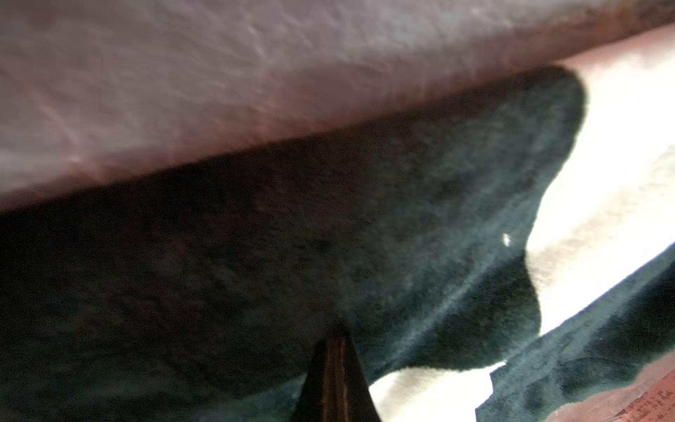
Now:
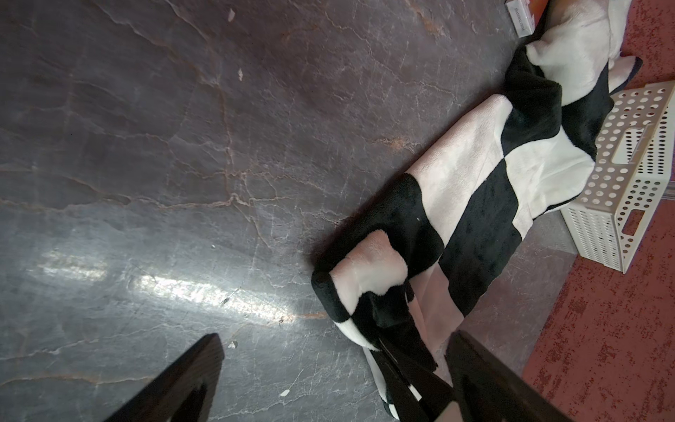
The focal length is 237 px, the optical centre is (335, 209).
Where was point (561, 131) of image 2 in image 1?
out of view
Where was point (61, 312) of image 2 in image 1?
out of view
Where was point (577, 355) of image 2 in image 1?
out of view
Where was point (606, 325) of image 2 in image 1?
out of view
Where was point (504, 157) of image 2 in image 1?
out of view
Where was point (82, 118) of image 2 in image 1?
out of view
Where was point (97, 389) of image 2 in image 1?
out of view
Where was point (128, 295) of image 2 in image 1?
out of view
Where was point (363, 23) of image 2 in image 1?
out of view
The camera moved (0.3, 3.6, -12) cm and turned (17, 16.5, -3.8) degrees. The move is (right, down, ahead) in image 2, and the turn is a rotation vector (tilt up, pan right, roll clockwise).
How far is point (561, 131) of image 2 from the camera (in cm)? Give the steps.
Same point in image 1: out of view, so can't triangulate
Depth by eye ≈ 30.9 cm
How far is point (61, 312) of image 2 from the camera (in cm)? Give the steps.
Same point in image 1: out of view, so can't triangulate
Depth by eye ≈ 12.9 cm
